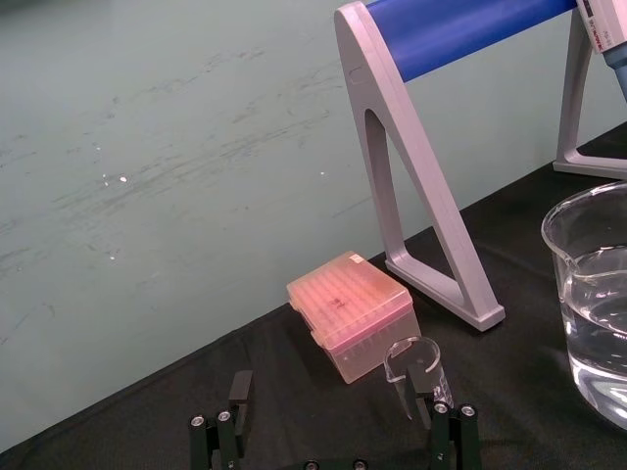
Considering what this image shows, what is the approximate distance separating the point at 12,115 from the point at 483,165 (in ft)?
2.699

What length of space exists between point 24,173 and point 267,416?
0.523m

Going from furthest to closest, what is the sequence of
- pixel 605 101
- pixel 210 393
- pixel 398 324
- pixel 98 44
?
pixel 605 101 → pixel 98 44 → pixel 210 393 → pixel 398 324

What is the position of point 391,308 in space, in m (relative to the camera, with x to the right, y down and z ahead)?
(0.055, 0.054, 0.287)

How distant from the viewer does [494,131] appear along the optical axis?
0.797 meters

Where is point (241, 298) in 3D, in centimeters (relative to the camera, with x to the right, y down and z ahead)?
(-14.2, 11.8, 73.1)

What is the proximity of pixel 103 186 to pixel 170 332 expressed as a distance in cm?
28.2

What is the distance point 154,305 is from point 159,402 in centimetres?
34.6

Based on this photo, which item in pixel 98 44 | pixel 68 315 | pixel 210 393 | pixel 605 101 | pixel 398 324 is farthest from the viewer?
pixel 605 101

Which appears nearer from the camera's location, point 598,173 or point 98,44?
point 598,173

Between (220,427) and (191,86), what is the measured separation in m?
0.570

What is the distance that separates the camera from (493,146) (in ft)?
2.645

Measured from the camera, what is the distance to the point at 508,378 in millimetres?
252

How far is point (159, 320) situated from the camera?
0.693 meters

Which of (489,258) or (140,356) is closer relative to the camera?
(489,258)

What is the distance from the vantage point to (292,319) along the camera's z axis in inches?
16.42

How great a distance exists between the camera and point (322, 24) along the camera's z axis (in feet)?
2.096

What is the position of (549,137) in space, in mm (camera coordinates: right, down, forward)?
(508, -214, 844)

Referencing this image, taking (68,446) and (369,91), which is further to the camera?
(68,446)

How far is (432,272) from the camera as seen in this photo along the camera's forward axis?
363 mm

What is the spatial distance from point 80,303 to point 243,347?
400 millimetres

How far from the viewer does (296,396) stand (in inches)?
12.35

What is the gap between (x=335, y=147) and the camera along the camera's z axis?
2.303ft
